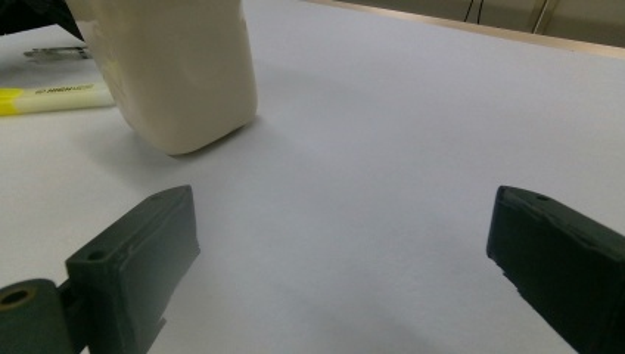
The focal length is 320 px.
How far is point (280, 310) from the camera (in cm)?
13.5
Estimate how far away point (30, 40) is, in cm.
40.7
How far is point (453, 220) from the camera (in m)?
0.167
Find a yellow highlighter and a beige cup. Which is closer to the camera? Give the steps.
Yellow highlighter: pixel (22, 101), depth: about 25.7 cm
Beige cup: pixel (170, 46), depth: about 16.7 cm
Depths: 16.7 < 25.7
Answer: beige cup
